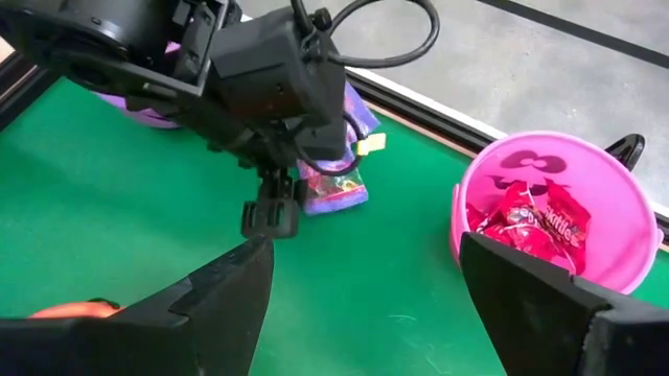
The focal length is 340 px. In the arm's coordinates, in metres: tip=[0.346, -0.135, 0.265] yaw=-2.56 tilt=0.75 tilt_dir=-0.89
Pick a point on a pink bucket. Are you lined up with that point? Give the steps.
Pink bucket: at (612, 214)
Going straight down, the gripper lands at: (374, 302)
Error right in the image ≈ 0.207 m
Error up in the image ≈ 0.066 m
Image right, in the arm's axes = (cos(yaw), sin(yaw)) = (cos(-2.56), sin(-2.56)) = (-0.836, -0.549)
Image up, in the arm's axes = (-sin(yaw), cos(yaw)) = (0.549, -0.836)
Move = error right · image right + error up · image up = 0.207 · (-0.836, -0.549) + 0.066 · (0.549, -0.836) = (-0.137, -0.169) m
Target = tip + move = (0.346, -0.135) + (-0.137, -0.169) = (0.209, -0.304) m
Length of the move = √((-0.137)² + (-0.169)²) = 0.218 m
Lined up (within 0.02 m)? 0.218 ≥ 0.02, so no
